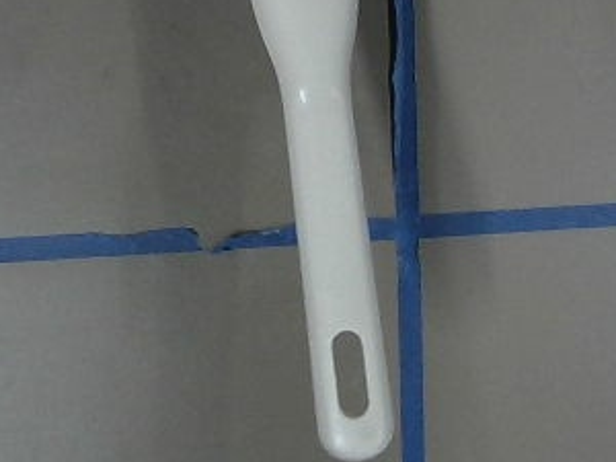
Estimate depth: the spot at 477,37.
14.2 in
Depth estimate for the spot at 13,290, please.
14.9 in
Does the spot at 206,40 fall at a range of less than 7.7 in from the camera? Write 1 for yes and 0 for no.
0
Compute the depth of the spot at 510,434 in camera coordinates.
16.0 in
What is the depth value of the spot at 421,62?
14.3 in
Estimate how far from the lens the spot at 169,278 is.
15.0 in
Please report the distance between the lens and the spot at 169,19.
13.9 in
